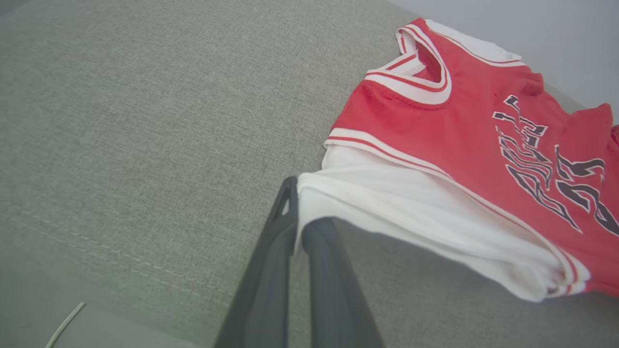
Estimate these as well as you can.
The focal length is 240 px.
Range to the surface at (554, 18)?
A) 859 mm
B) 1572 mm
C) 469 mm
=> C
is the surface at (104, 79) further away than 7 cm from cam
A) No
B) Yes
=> B
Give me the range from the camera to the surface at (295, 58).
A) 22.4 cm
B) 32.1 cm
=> A
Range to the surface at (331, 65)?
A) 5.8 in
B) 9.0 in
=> B
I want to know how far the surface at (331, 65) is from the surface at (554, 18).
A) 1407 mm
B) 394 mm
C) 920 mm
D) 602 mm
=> D
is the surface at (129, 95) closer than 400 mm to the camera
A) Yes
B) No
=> A
